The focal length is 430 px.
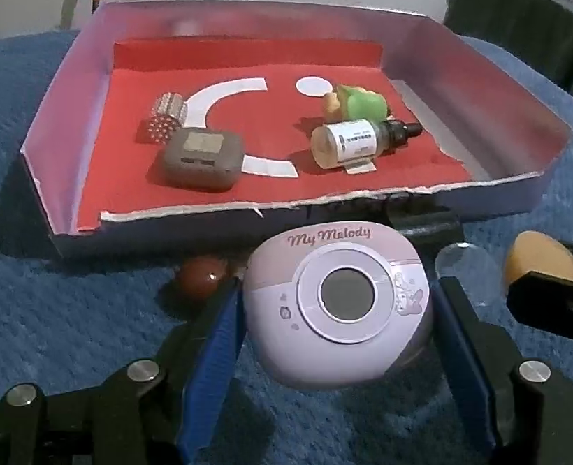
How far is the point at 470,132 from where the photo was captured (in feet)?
1.11

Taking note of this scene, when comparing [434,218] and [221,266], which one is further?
[434,218]

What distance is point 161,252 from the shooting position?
0.698 feet

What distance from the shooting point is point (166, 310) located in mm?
197

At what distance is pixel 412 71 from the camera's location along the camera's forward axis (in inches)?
16.09

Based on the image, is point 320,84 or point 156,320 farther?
point 320,84

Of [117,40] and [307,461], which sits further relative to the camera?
[117,40]

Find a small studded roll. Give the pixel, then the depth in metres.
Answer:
(161,119), 0.275 metres

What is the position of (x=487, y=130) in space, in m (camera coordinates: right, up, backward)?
(0.165, 0.082, -0.320)

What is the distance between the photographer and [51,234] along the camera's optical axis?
7.22 inches

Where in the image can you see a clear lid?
[462, 255]

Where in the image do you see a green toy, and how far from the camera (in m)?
(356, 100), 0.291 m

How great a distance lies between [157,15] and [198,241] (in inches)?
9.07

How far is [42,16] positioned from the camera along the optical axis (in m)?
1.15

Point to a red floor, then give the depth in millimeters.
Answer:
(416,164), 295 millimeters

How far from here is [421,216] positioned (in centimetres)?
21.4

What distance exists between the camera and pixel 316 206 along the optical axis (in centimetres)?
20.3

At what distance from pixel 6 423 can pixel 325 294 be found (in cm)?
7.9

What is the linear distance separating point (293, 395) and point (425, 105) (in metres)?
0.30

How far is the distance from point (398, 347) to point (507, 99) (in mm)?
267

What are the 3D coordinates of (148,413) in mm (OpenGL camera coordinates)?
(-27, -35, -75)

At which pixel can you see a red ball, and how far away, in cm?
(201, 280), 18.7 cm

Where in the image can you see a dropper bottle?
(354, 144)
